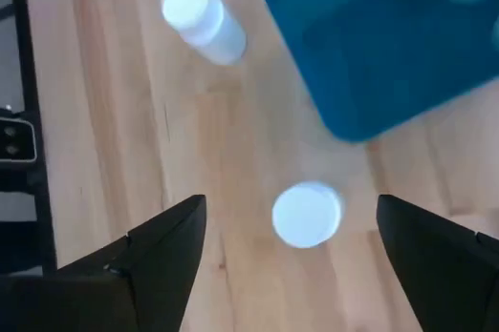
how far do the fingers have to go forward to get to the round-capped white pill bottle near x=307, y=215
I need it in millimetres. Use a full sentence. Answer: Counting only the direction the gripper points, the round-capped white pill bottle near x=307, y=215 is ahead of the jaw tips by 61 mm.
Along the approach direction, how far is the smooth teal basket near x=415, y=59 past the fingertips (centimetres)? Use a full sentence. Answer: Looking down the gripper's axis, the fingertips are behind the smooth teal basket near x=415, y=59 by 14.9 cm.
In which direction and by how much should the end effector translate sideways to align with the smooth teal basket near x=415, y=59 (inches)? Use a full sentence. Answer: In the left-right direction, the smooth teal basket near x=415, y=59 is displaced from the claw by 3.9 in to the right.
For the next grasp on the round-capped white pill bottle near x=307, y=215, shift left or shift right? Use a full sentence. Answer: To bring the tool in line with the round-capped white pill bottle near x=307, y=215, nudge it right.
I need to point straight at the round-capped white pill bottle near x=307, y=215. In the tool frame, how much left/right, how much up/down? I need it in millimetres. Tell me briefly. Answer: You'd move 11 mm to the right and 38 mm down.
